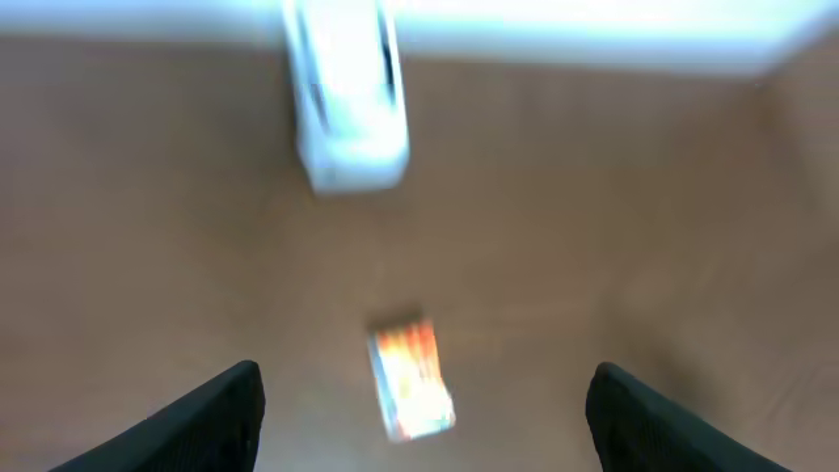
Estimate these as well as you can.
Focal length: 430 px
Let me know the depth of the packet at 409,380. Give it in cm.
32.1cm.

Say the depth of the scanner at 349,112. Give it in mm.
Maybe 328mm.

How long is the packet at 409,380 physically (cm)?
Looks like 10.2cm.

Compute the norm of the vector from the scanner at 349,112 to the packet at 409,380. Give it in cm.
Close to 21.0cm.

